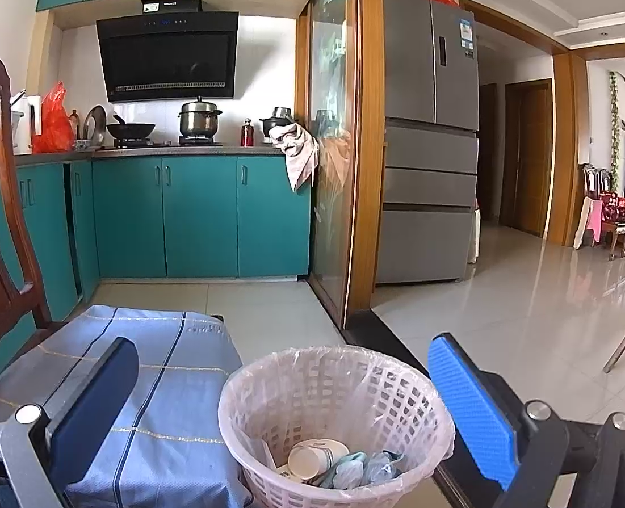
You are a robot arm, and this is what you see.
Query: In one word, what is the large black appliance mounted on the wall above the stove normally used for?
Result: Ventilation
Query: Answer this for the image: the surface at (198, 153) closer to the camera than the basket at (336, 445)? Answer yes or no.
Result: no
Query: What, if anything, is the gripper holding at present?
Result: The gripper is not holding anything.
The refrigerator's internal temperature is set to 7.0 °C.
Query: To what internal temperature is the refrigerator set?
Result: It is set to 7.0 °C.
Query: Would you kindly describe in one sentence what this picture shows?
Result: The picture shows a gripper's two jaws in front of a lined waste basket and a blue cloth-covered surface, with a kitchen of teal cabinets, a grey refrigerator and a tiled hallway beyond.
